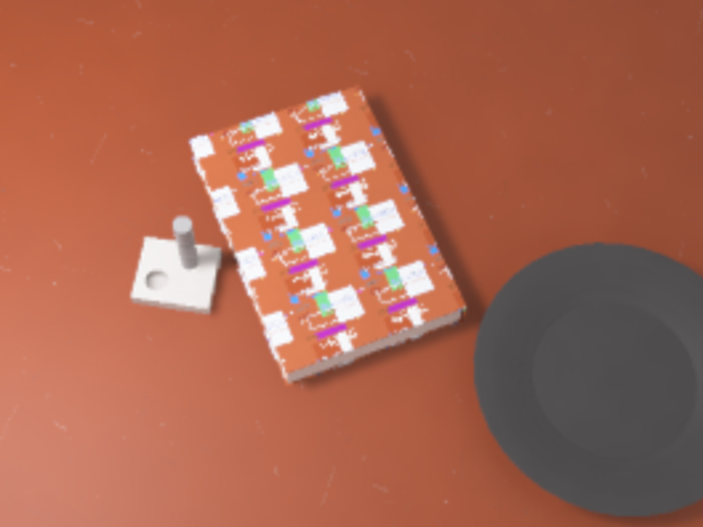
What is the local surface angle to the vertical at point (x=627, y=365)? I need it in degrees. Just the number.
90

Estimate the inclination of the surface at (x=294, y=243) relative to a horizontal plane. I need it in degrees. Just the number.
0

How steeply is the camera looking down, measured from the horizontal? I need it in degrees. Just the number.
64

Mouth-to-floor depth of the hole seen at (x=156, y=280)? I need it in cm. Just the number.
1.1

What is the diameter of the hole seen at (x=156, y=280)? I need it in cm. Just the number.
2.0

